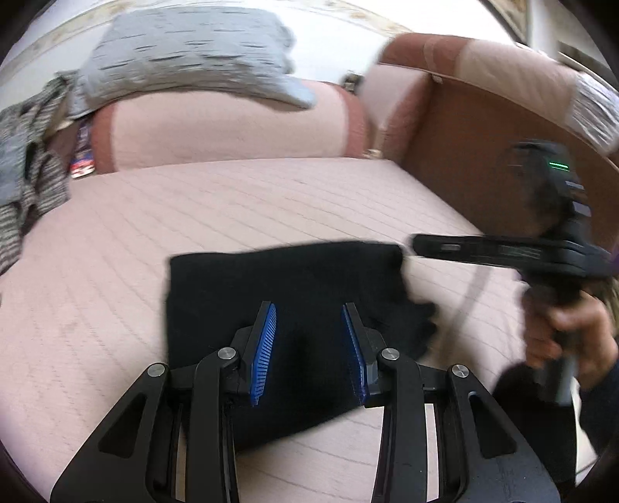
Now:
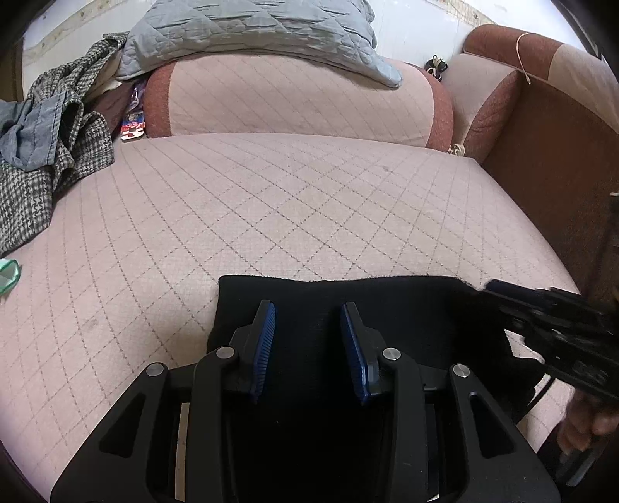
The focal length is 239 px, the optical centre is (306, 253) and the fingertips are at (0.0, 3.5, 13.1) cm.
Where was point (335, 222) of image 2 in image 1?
[255, 229]
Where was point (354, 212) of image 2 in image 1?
[272, 219]
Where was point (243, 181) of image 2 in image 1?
[179, 205]
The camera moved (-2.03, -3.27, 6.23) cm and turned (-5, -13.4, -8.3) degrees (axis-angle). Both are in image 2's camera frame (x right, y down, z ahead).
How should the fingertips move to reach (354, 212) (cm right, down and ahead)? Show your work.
In image 1: (272, 219)
Lens distortion: too large to triangulate
Estimated depth ≈ 26.7 cm
Right of the camera ≈ 5.5 cm
Down from the camera ≈ -4.7 cm
Offset = (right, down, depth) - fingertips = (5.5, -4.7, 26.7) - (0.0, 3.5, 13.1) = (5.5, -8.2, 13.6) cm
Between the fingers? no
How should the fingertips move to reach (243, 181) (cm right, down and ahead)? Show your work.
In image 1: (179, 205)
Lens distortion: too large to triangulate
Estimated depth ≈ 28.6 cm
Right of the camera ≈ -8.1 cm
Down from the camera ≈ -9.2 cm
Offset = (right, down, depth) - fingertips = (-8.1, -9.2, 28.6) - (0.0, 3.5, 13.1) = (-8.1, -12.7, 15.5) cm
Between the fingers? no
